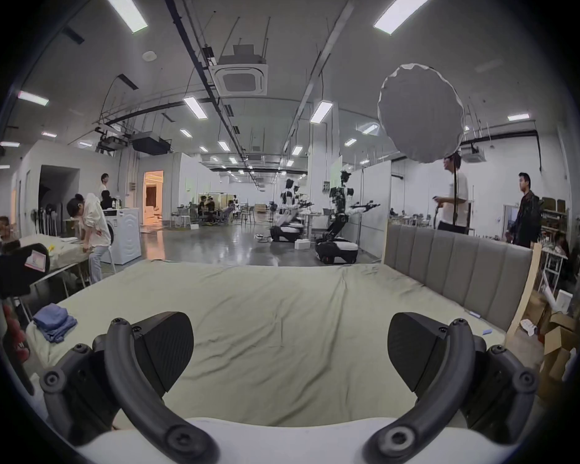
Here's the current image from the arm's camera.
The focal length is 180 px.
What's the camera depth reading for the surface at column 379, row 126?
6.87 m
What depth does the camera see the surface at column 217, row 176 at?
7.85 m
Given 1.4 m, is the surface at column 434, row 306 nearer the camera than that? Answer yes or no.
Yes
What's the depth of the surface at column 340, row 114 in this frame?
6.43 m
Who is nearer to the camera, the surface at column 211, row 164 or the surface at column 179, row 163?
The surface at column 179, row 163
What's the straight distance from the surface at column 217, row 176 over to the surface at column 145, row 243?
5.44 m
Would the surface at column 145, row 243 be more than 1.4 m from the camera in this shot? Answer yes or no.
Yes
How far off is the surface at column 379, row 126 from the surface at column 179, row 163?
9.29 m
